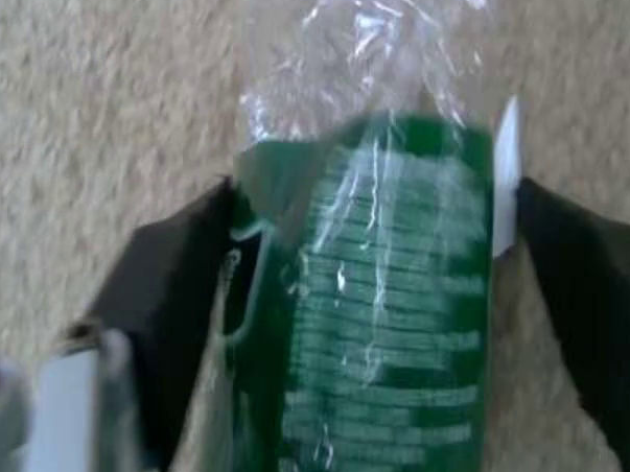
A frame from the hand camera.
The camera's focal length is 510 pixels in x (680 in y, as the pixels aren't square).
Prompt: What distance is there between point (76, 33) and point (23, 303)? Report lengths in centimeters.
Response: 6.1 centimeters

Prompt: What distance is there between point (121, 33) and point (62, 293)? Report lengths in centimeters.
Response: 6.0 centimeters

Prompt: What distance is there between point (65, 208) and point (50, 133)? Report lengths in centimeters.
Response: 1.7 centimeters

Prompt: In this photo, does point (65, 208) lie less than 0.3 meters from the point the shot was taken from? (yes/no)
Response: yes

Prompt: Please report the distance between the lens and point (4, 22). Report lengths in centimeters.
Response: 15.8 centimeters

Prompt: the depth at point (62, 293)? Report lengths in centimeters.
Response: 14.9 centimeters

